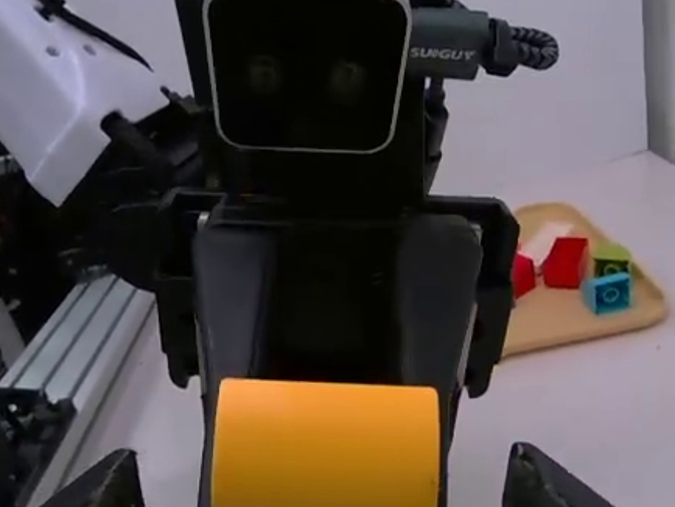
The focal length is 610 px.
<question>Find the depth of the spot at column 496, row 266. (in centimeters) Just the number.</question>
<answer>17.4</answer>
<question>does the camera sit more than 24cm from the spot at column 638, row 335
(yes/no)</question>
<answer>Yes</answer>
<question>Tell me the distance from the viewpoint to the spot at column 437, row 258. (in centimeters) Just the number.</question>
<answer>14.9</answer>
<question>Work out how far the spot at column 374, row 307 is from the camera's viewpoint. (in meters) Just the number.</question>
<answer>0.140</answer>
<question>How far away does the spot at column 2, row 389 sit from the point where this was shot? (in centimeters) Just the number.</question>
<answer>54.7</answer>
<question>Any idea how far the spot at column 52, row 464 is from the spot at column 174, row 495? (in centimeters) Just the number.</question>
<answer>10.5</answer>
